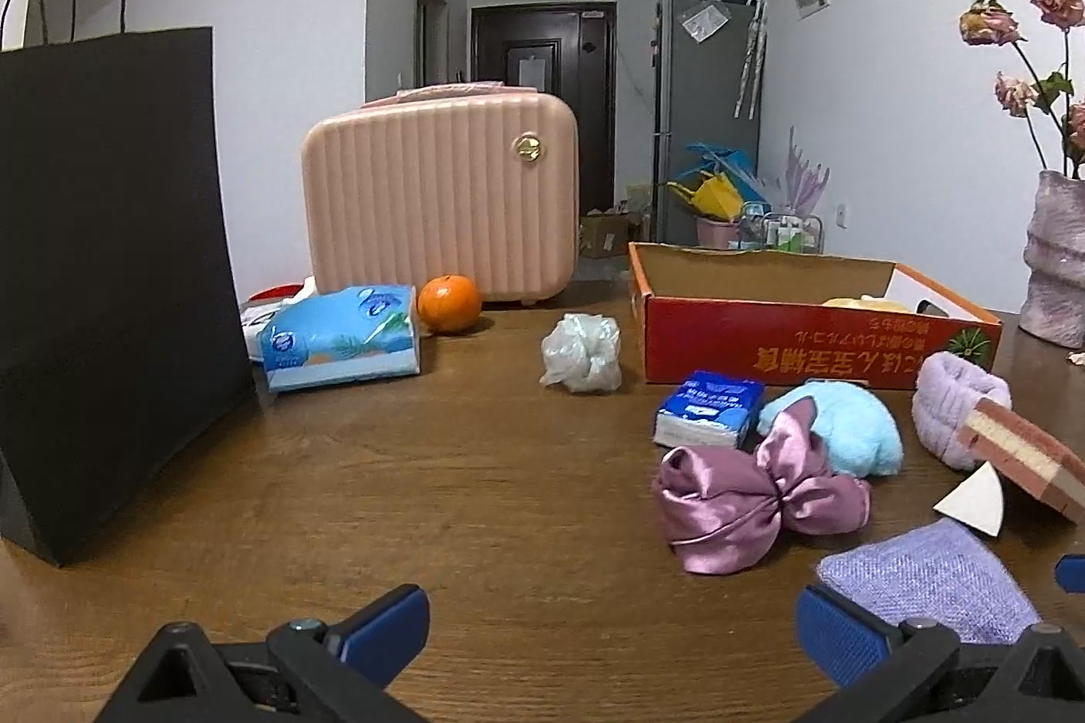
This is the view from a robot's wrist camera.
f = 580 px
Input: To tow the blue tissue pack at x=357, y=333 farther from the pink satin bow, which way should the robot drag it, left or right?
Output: left
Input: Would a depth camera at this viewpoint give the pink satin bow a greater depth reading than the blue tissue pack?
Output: no
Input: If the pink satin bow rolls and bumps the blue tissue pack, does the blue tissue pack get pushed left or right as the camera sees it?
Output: left
